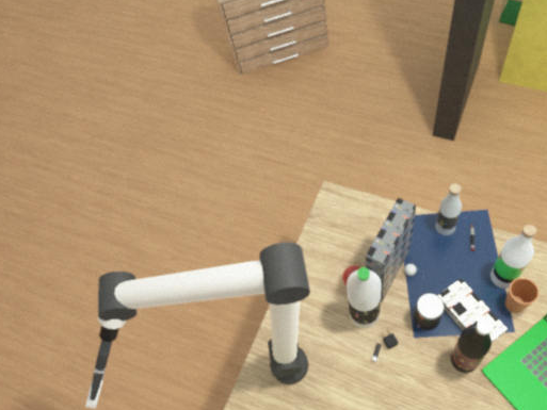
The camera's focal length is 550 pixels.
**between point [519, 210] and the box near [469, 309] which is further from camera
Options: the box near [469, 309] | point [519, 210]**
point [519, 210]

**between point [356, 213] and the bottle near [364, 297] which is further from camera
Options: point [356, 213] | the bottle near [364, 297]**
point [356, 213]

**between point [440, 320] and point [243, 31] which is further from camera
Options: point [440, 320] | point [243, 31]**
point [243, 31]

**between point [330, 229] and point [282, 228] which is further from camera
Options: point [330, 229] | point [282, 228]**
point [282, 228]

